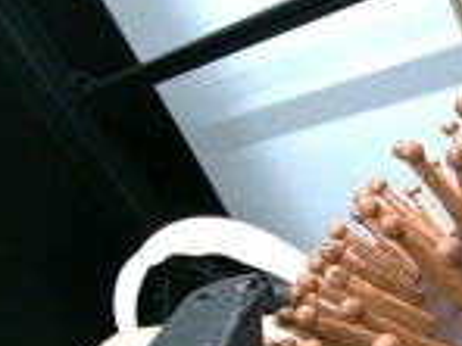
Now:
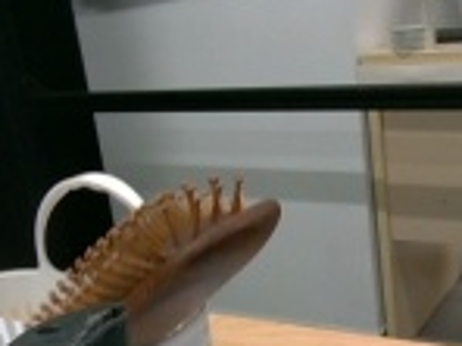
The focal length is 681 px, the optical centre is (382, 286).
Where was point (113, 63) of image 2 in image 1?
[154, 22]
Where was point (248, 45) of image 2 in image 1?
out of view
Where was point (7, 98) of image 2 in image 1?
[65, 102]
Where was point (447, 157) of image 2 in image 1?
out of view
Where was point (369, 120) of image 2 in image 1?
out of view
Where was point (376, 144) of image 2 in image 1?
out of view
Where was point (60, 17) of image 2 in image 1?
out of view
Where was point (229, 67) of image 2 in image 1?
out of view
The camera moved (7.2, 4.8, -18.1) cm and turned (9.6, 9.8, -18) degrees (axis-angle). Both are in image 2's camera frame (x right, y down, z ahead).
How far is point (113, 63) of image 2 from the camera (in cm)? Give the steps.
In image 1: (154, 22)
Lens distortion: small
Without the rotation = (154, 22) rotated by (-9.6, -9.8, 18) degrees = (114, 58)
Parallax in y = 58 - 63 = -5 px, too small to triangulate
Depth: about 164.5 cm
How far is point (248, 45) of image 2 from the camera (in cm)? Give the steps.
In image 1: out of view, so can't triangulate
Depth: about 149.3 cm
